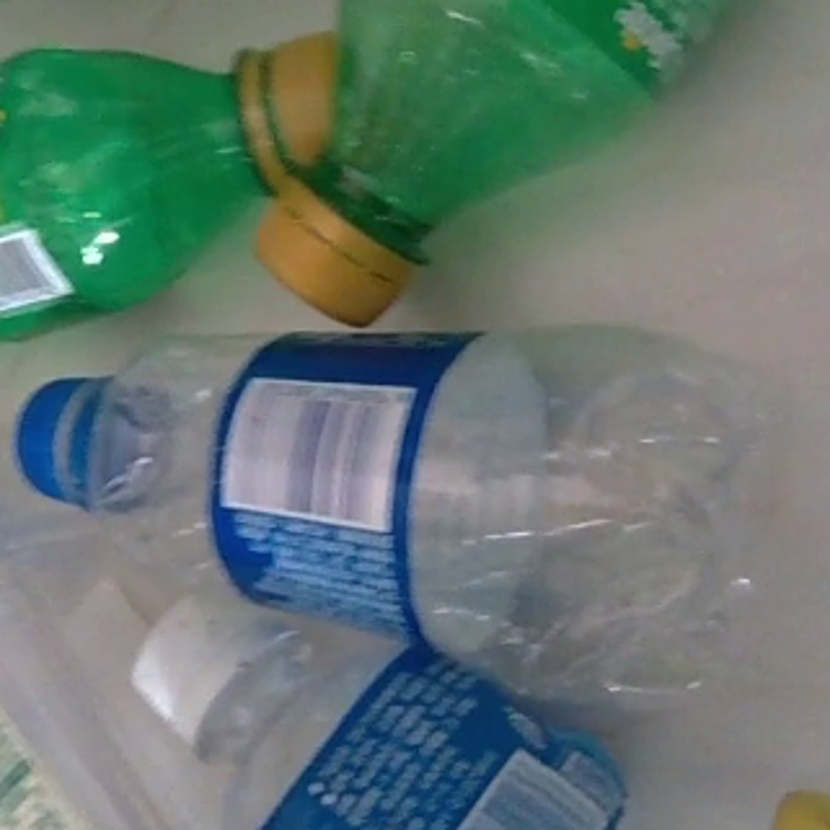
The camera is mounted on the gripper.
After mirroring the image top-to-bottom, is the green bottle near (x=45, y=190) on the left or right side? left
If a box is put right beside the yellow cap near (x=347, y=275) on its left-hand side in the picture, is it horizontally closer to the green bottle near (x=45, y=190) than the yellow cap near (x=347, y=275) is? yes
